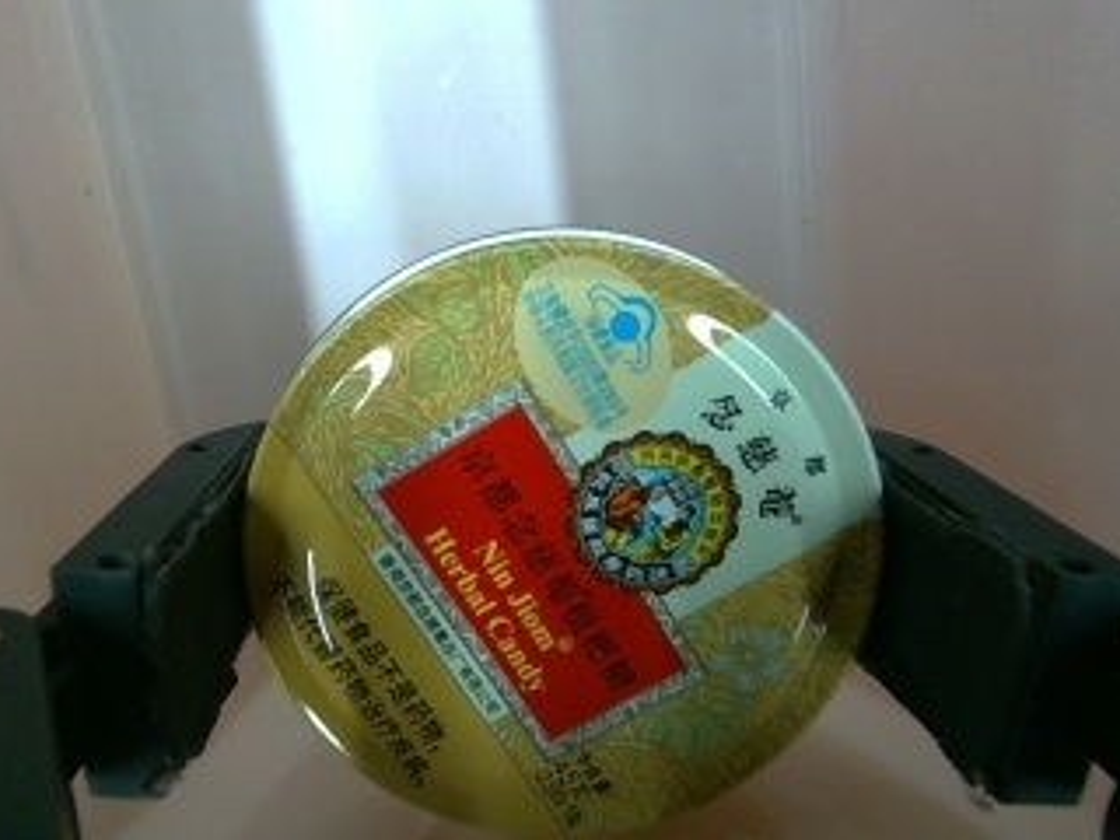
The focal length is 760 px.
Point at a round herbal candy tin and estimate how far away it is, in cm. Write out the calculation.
Position in the image: (565, 491)
Edges: (246, 533), (876, 533)
Size in the image = 876 - 246 = 630 px
Real size ~ 5.9 cm
Depth = focal length * real size / size in the image = 760 * 5.9 / 630 = 7.1 cm
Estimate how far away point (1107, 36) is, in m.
0.153
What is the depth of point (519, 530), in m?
0.068
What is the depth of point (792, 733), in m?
0.073
